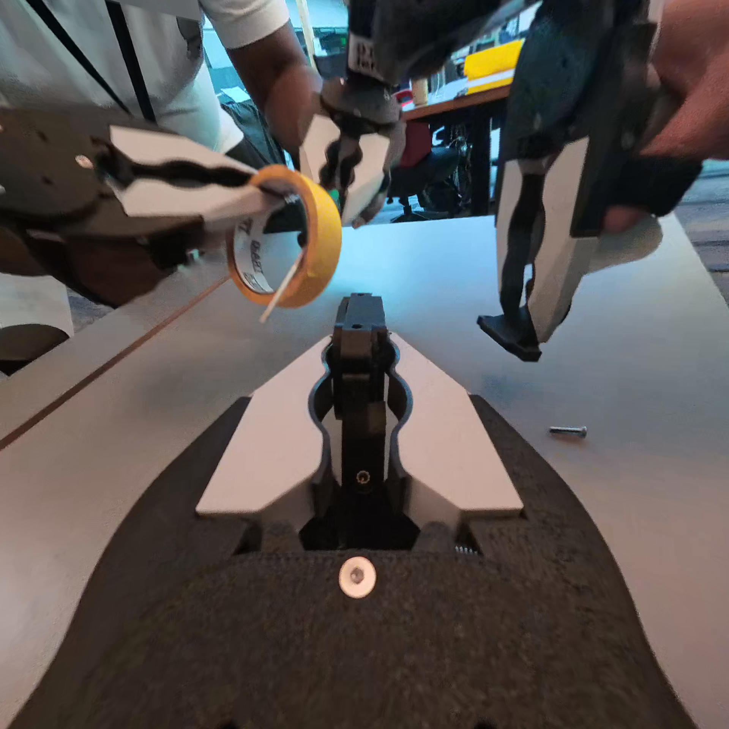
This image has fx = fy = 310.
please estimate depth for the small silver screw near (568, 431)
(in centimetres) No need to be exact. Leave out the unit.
19
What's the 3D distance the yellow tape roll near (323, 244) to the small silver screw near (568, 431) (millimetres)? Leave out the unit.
189
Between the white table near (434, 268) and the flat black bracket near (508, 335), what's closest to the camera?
flat black bracket
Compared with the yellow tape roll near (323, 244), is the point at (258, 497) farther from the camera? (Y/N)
N
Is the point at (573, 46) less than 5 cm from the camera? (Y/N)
N
